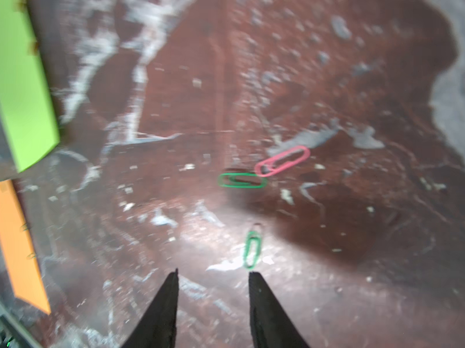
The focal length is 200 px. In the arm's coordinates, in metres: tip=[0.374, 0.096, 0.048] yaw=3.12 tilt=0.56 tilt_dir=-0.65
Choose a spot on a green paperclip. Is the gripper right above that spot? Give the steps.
Green paperclip: pixel (252, 250)
Where the gripper would land: (239, 247)
Gap right in the image ~ 0.009 m
Gap up in the image ~ 0.000 m
Image right, in the arm's axes = (cos(yaw), sin(yaw)) = (cos(3.12), sin(3.12)) = (-1.000, 0.022)
Image up, in the arm's axes = (-sin(yaw), cos(yaw)) = (-0.022, -1.000)
Move = gap right * image right + gap up * image up = 0.009 * (-1.000, 0.022) + 0.000 * (-0.022, -1.000) = (-0.009, 0.000) m
Goal = tip + move = (0.374, 0.096) + (-0.009, 0.000) = (0.365, 0.096) m
Length of the move = sqrt((-0.009)**2 + 0.000**2) = 0.009 m
Lined up (within 0.02 m)? 0.009 < 0.02, so yes
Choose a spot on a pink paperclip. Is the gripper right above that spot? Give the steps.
Pink paperclip: pixel (283, 160)
Where the gripper would land: (239, 247)
Gap right in the image ~ 0.025 m
Gap up in the image ~ 0.055 m
Image right, in the arm's axes = (cos(yaw), sin(yaw)) = (cos(3.12), sin(3.12)) = (-1.000, 0.022)
Image up, in the arm's axes = (-sin(yaw), cos(yaw)) = (-0.022, -1.000)
Move = gap right * image right + gap up * image up = 0.025 * (-1.000, 0.022) + 0.055 * (-0.022, -1.000) = (-0.026, -0.054) m
Goal = tip + move = (0.374, 0.096) + (-0.026, -0.054) = (0.348, 0.042) m
Length of the move = sqrt((-0.026)**2 + (-0.054)**2) = 0.060 m
Lined up (within 0.02 m)? 0.060 >= 0.02, so no
